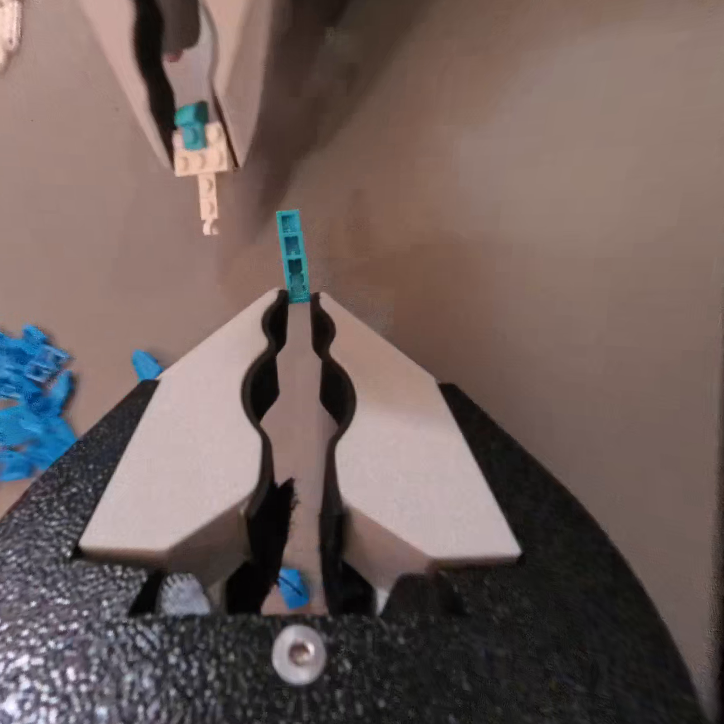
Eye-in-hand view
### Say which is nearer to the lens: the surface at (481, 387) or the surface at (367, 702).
surface at (367, 702)

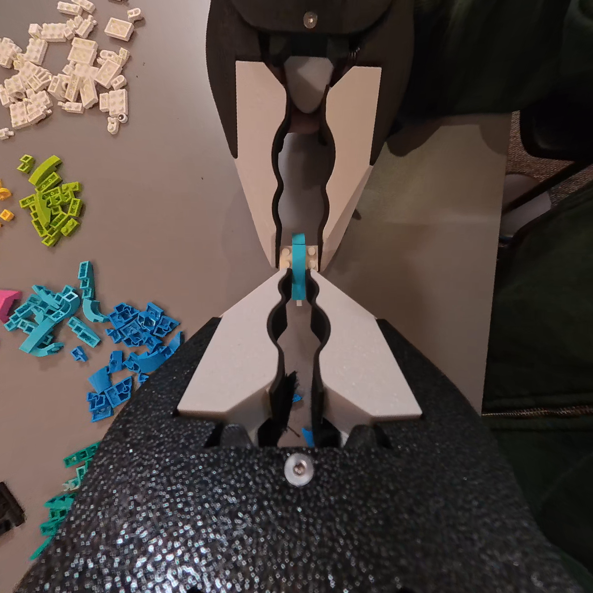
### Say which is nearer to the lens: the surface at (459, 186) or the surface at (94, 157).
surface at (459, 186)

